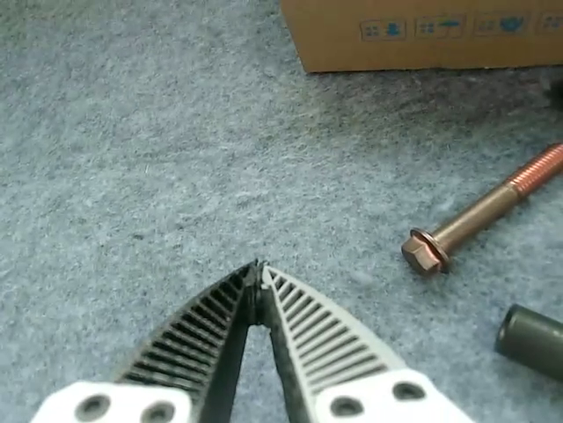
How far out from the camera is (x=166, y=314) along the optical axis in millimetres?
181

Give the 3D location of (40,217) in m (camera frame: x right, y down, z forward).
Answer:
(-0.142, 0.003, 0.235)

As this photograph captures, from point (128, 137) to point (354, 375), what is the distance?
202 millimetres

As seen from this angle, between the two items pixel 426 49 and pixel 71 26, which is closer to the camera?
pixel 426 49

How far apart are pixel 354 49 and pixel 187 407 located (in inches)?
6.51

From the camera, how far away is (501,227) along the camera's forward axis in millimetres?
153

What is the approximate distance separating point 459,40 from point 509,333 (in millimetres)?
114

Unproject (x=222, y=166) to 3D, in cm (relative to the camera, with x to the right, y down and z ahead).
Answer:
(-3.1, -2.4, 20.7)

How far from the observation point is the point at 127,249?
0.20 meters

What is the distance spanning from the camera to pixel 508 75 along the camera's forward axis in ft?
0.57

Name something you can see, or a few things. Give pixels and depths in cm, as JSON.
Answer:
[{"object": "bolt", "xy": [479, 211], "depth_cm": 14.9}]

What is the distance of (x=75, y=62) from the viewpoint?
0.924ft

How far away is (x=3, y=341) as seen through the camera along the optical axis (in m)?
0.21

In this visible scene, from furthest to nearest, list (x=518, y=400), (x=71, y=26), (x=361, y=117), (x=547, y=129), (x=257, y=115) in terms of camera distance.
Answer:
(x=71, y=26) → (x=257, y=115) → (x=361, y=117) → (x=547, y=129) → (x=518, y=400)

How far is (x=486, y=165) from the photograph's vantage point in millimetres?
164

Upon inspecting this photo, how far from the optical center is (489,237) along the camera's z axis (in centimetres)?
15.3

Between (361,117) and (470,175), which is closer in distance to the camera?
(470,175)

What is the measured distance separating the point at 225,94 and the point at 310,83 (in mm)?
49
